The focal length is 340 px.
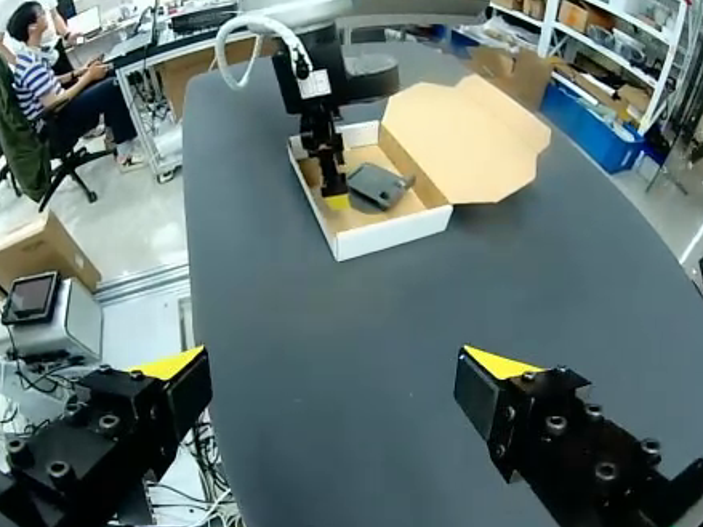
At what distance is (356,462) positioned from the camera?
24.4cm

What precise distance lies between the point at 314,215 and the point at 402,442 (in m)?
0.27

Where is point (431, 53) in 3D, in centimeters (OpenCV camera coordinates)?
(23.4, -58.5, 80.1)

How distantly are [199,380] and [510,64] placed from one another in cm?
243.2

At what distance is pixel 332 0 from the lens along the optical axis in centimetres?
22.3

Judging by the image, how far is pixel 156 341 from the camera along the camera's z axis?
0.98 m

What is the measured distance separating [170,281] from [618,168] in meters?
2.71

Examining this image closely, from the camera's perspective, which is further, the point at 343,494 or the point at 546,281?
the point at 546,281

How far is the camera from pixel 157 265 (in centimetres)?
125.8

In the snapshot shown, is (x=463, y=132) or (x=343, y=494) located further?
(x=463, y=132)

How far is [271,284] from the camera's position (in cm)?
34.6

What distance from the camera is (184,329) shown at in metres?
1.02

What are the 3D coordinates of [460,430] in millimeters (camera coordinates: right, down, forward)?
(95, 146, 259)

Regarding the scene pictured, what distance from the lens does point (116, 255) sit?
1.28 meters

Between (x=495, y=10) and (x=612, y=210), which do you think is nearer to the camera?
(x=612, y=210)

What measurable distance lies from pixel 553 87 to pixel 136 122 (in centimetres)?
272.0

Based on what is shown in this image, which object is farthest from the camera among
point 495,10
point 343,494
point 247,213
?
point 495,10

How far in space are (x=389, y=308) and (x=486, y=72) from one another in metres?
2.32

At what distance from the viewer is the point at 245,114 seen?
22.07 inches

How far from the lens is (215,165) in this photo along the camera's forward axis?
46.6 centimetres

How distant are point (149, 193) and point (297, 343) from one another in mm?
1657

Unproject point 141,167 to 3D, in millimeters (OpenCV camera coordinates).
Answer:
(-1249, -554, 1672)

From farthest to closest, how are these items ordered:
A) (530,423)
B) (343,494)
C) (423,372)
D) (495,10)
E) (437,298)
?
(495,10) > (437,298) > (423,372) > (343,494) > (530,423)
